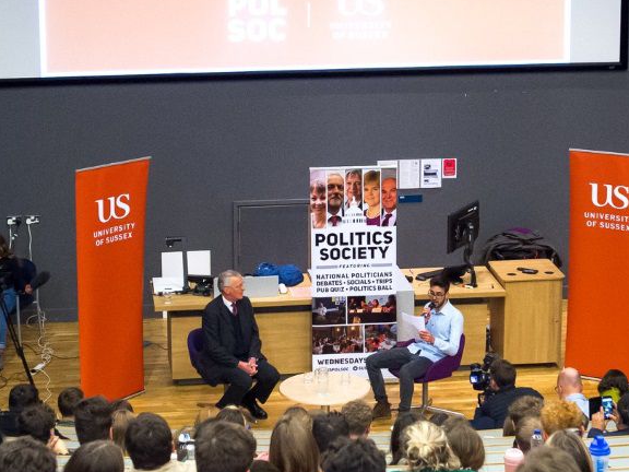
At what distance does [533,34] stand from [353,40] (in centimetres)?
158

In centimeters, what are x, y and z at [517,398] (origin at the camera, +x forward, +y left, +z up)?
(838, -123, -99)

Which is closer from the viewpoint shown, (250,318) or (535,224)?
(250,318)

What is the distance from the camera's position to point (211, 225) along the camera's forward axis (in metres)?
12.0

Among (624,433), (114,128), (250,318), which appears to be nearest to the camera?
(624,433)

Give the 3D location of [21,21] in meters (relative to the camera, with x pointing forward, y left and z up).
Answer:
(11.38, 2.45, 1.80)

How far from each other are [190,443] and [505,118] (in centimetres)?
557

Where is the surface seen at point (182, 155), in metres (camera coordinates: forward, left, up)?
(11.84, 1.14, 0.70)

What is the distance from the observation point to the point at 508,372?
8.45m

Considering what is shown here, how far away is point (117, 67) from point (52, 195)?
1253 mm

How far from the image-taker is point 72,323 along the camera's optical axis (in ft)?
39.7

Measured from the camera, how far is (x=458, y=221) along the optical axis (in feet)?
35.0

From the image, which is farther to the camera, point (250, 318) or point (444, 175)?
point (444, 175)

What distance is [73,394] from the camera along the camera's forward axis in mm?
7827

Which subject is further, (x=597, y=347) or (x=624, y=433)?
(x=597, y=347)

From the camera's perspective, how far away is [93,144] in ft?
38.5

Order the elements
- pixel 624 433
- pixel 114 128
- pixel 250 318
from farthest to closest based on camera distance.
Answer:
pixel 114 128 > pixel 250 318 > pixel 624 433

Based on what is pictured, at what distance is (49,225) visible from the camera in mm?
11836

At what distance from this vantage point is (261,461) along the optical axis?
18.5 feet

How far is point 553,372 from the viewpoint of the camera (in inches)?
426

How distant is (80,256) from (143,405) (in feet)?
4.34

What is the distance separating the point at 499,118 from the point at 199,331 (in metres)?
3.73

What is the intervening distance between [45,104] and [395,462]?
636cm
